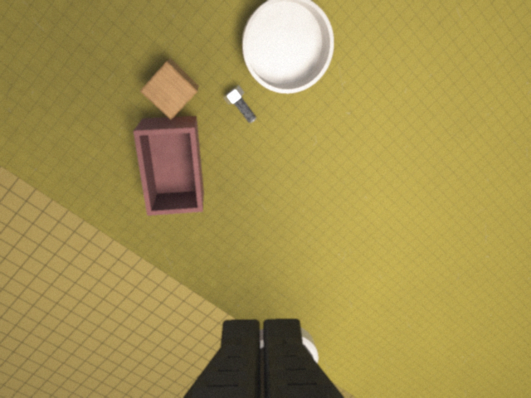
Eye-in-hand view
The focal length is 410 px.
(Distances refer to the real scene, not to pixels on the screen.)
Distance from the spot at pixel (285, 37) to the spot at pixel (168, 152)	149 millimetres
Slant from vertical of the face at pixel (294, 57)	90°
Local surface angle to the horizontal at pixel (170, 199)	90°
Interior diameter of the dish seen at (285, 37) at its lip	69 millimetres
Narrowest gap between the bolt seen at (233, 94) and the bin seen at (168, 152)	30 millimetres
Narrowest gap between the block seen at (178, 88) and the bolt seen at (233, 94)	23 millimetres
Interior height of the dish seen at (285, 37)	26 millimetres
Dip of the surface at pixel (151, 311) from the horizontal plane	0°
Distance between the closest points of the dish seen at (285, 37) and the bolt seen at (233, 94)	16 millimetres
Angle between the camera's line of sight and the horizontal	65°
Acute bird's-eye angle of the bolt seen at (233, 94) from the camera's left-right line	54°
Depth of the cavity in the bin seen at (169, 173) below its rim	40 millimetres
